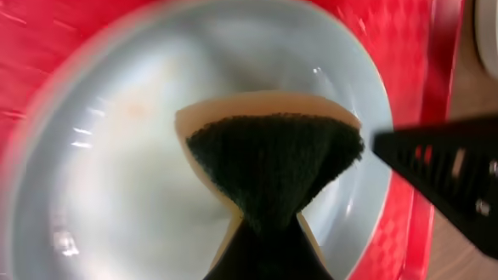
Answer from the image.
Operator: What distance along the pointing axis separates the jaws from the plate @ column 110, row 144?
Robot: About 2.2 cm
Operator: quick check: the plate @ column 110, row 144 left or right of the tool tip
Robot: Left
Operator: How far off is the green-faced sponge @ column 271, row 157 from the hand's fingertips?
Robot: About 3.0 cm
